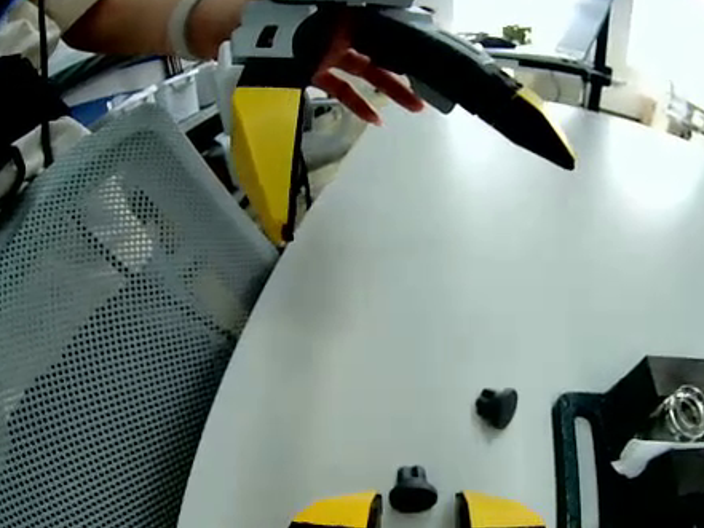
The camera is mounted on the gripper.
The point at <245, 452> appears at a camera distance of 140 millimeters.
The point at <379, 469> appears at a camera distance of 124 millimeters.
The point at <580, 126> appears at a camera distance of 440 millimeters.
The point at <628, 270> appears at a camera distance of 185 millimeters.
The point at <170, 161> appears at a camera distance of 201 millimeters.
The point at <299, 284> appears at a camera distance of 222 millimeters.
